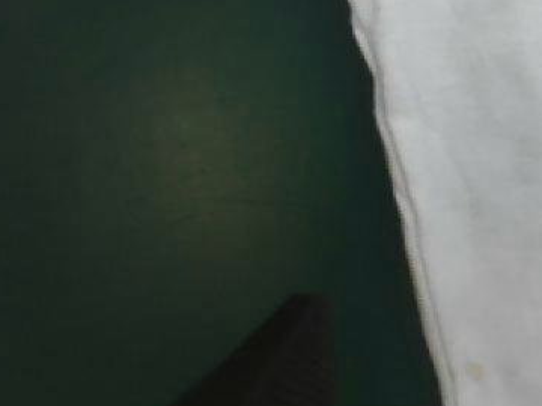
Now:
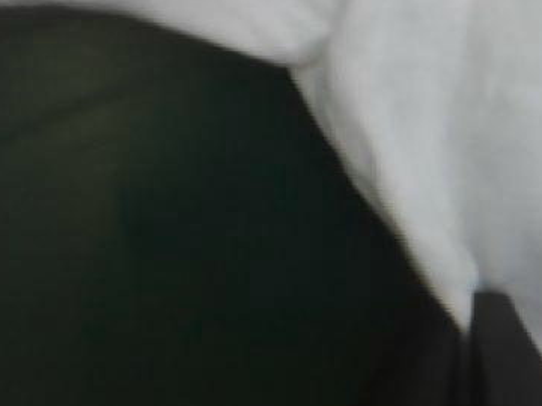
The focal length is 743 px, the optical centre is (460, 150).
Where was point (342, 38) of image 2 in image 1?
out of view
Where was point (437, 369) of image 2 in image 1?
on the gripper
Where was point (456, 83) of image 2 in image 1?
out of view
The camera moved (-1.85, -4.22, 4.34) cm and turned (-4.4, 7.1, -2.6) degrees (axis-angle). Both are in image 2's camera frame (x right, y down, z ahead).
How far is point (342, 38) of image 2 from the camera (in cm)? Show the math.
Match in image 1: out of view, so can't triangulate
Estimated depth ~ 10.7 cm
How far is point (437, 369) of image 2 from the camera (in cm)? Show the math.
Match in image 1: it moves with the camera, so can't triangulate
Estimated depth ~ 9.1 cm
